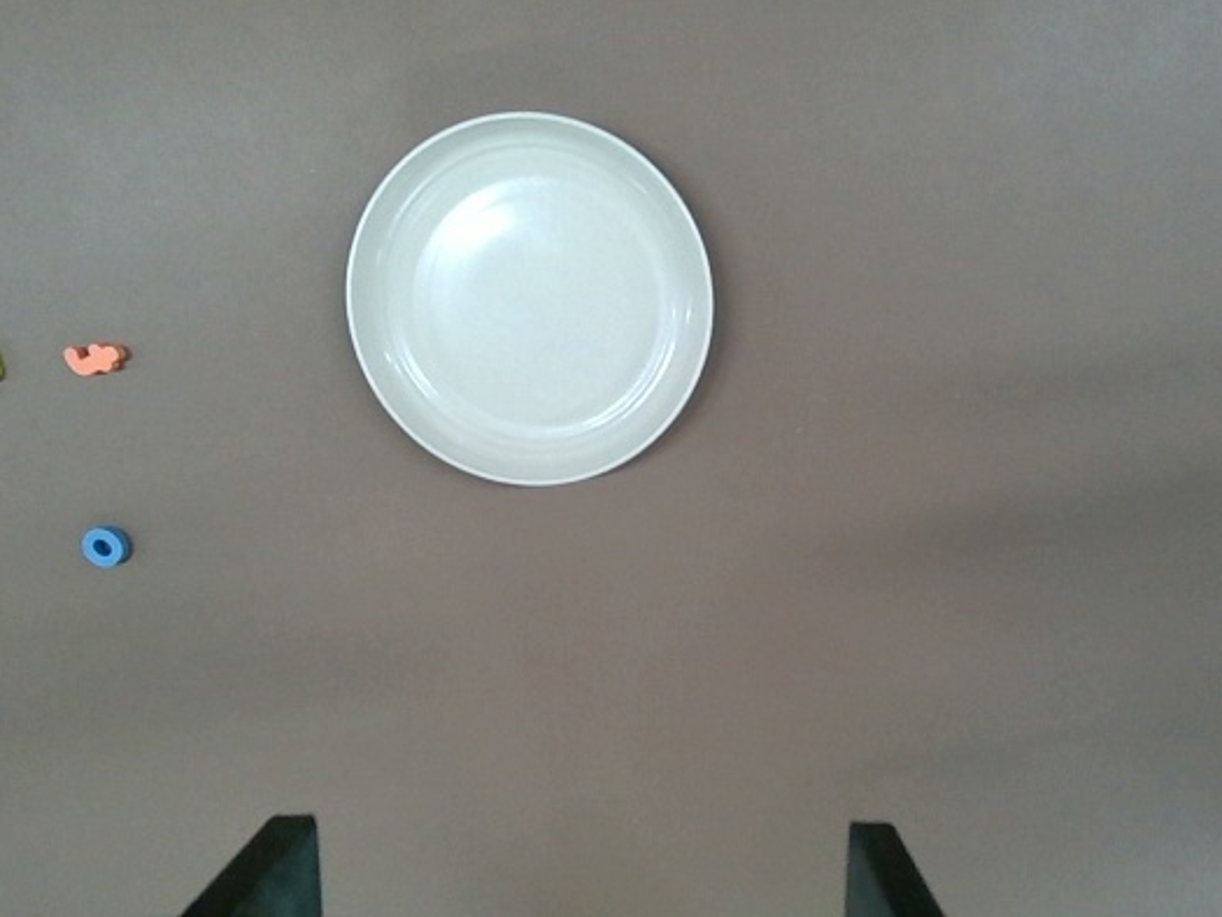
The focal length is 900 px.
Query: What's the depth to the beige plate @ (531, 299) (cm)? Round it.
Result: approximately 50 centimeters
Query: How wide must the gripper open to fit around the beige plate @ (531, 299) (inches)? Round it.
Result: approximately 8 inches
